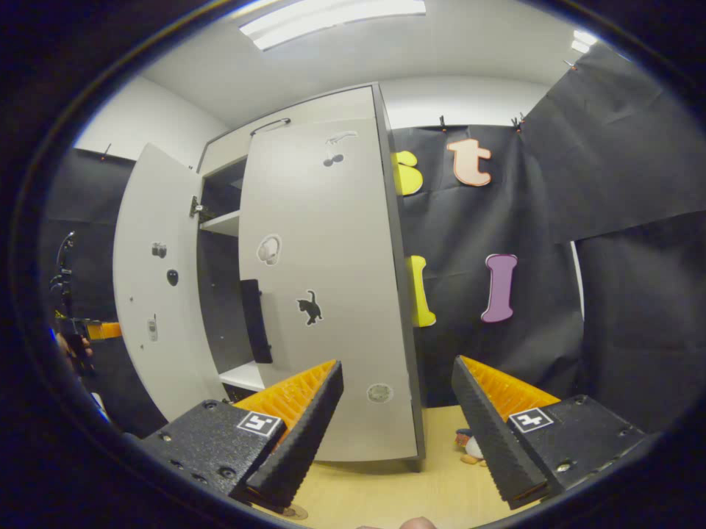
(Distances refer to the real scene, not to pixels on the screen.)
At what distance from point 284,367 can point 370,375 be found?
0.541ft

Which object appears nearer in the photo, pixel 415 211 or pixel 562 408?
pixel 562 408

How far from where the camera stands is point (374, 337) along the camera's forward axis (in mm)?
360

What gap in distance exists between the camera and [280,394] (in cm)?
10.2

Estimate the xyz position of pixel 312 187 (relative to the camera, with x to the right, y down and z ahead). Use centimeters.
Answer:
(-7.8, -15.6, 40.3)

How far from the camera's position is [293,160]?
41.8cm

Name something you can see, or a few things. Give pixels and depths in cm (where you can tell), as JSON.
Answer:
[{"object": "black cat", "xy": [308, 306], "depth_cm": 38.7}, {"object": "penguin toy", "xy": [469, 447]}]

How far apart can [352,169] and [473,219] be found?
0.678 m

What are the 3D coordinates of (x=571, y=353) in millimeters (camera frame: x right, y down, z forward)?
(974, 468, 649)

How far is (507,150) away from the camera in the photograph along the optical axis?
81.0 cm

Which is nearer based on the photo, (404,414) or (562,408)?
(562,408)

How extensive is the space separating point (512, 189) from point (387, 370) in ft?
3.106

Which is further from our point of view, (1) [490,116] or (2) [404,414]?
(1) [490,116]

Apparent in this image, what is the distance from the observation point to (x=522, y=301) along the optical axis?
2.545 ft

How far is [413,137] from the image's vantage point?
0.965 metres

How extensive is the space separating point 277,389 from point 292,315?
29.4 centimetres

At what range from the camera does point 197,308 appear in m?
0.475

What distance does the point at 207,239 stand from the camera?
0.543 m
